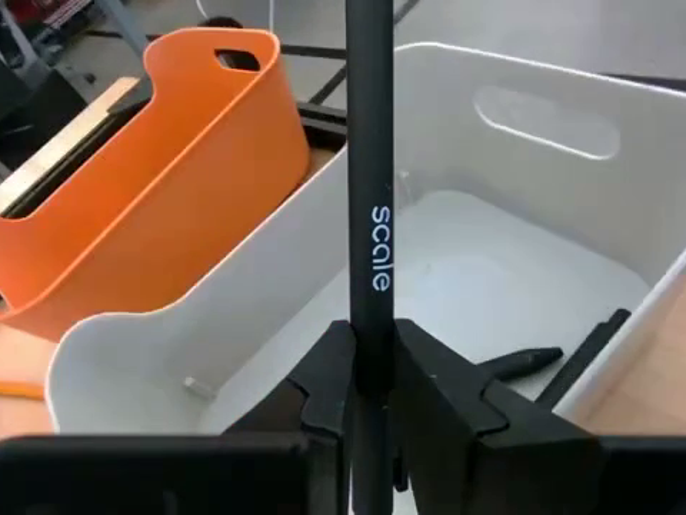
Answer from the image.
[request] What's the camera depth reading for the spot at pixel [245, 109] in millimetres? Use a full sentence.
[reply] Relative to the camera, the spot at pixel [245, 109] sits at a depth of 232 millimeters.
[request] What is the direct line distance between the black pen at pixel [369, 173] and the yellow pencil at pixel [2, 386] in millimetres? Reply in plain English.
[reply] Straight-line distance, the black pen at pixel [369, 173] to the yellow pencil at pixel [2, 386]: 298 millimeters.
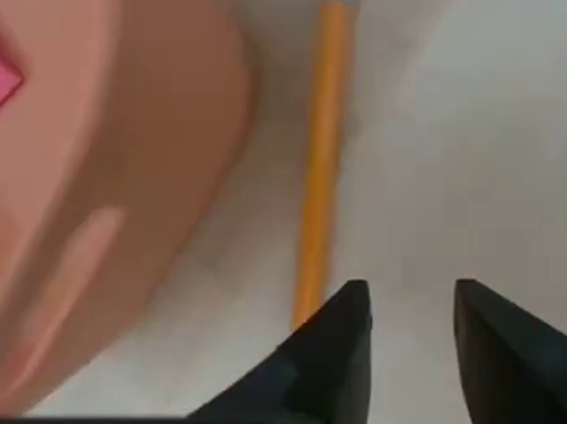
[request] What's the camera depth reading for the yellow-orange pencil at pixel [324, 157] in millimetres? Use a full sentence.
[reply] Relative to the camera, the yellow-orange pencil at pixel [324, 157] sits at a depth of 137 millimeters.
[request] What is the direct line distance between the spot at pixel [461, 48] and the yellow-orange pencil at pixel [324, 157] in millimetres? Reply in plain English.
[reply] Straight-line distance, the spot at pixel [461, 48] to the yellow-orange pencil at pixel [324, 157]: 42 millimeters.
